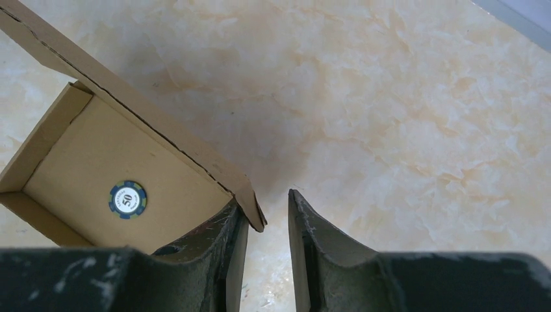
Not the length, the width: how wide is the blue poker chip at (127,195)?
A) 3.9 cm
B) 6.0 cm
A

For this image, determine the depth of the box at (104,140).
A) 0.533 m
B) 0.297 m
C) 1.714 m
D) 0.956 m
B

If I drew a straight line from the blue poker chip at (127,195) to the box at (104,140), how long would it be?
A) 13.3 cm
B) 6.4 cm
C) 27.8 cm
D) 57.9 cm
B

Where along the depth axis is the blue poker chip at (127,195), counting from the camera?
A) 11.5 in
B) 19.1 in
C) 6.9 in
A

